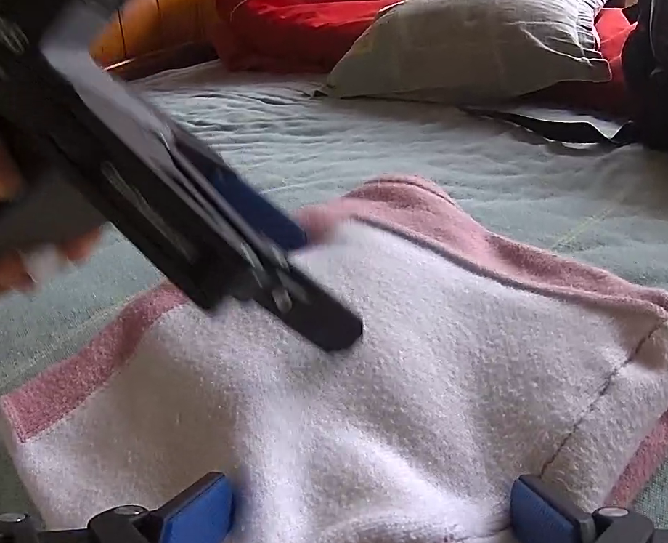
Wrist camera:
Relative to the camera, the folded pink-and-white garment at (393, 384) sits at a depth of 18.9 cm.
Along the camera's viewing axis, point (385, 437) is 16.8 cm out.
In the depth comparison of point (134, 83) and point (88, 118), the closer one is point (88, 118).
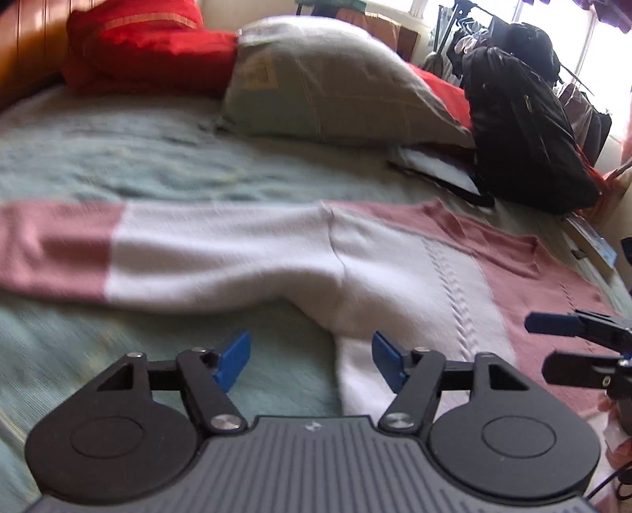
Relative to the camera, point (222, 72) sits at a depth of 48.0 cm.
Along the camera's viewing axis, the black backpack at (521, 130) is 39.2 cm out.
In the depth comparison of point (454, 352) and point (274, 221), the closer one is point (454, 352).
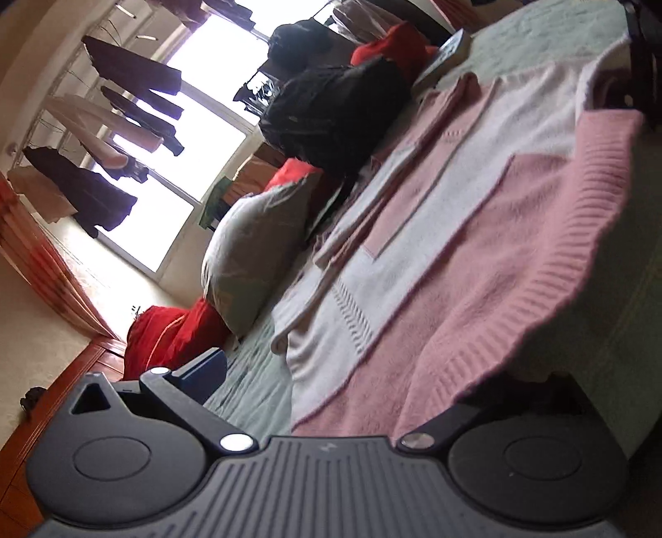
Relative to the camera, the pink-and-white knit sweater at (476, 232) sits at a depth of 19.7 cm.
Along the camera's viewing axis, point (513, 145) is 20.5 cm out.
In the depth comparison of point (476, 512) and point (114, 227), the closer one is point (476, 512).
